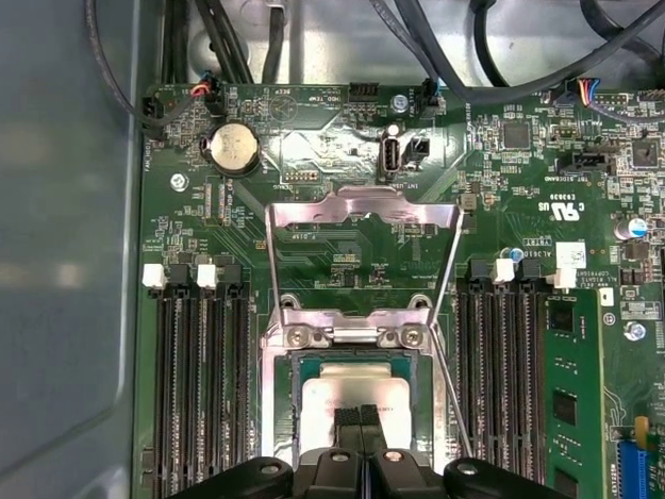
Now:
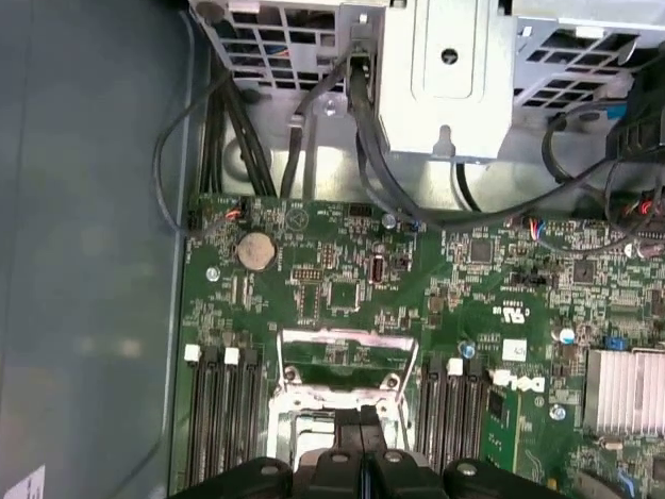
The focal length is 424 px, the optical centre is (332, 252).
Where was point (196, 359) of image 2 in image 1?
[159, 284]
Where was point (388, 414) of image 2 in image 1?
[419, 345]
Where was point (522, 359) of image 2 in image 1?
[582, 265]
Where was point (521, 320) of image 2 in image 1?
[576, 217]
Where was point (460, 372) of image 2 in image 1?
[511, 277]
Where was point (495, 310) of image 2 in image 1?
[541, 206]
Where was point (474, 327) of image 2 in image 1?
[517, 228]
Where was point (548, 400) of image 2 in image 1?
[620, 316]
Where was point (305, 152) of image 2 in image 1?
[289, 40]
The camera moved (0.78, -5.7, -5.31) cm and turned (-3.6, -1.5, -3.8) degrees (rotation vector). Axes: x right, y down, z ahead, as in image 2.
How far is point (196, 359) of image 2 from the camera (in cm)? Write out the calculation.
Same point in image 1: (159, 284)
Lens distortion: small
With the camera's turn undone = (159, 284) rotated by (3.6, 1.5, 3.8) degrees = (171, 246)
Shift in y = 246 − 359 = -113 px
Pixels from centre = 246 − 252 = -6 px
Depth = (focal length × move down − pixels from centre × move ahead) ÷ shift = (424 × (-5.7) − (-6) × (-5.31)) ÷ (-113) = (-2416.8 − 31.86) ÷ (-113) = -2448.66 ÷ (-113) = 21.7 cm
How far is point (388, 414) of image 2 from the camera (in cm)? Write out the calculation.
Same point in image 1: (419, 345)
Lens distortion: small
With the camera's turn undone = (419, 345) rotated by (3.6, 1.5, 3.8) degrees = (424, 324)
Shift in y = 324 − 414 = -90 px
Pixels from centre = 324 − 252 = 72 px
Depth = (focal length × move down − pixels from centre × move ahead) ÷ shift = (424 × (-5.7) − 72 × (-5.31)) ÷ (-90) = (-2416.8 − (-382.32)) ÷ (-90) = -2034.48 ÷ (-90) = 22.6 cm
